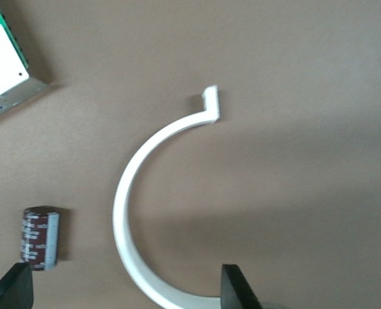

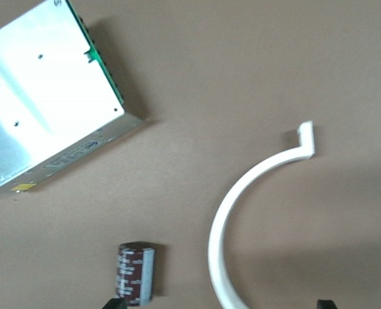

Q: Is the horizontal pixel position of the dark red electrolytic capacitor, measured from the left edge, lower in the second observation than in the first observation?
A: No.
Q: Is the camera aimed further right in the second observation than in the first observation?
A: No.
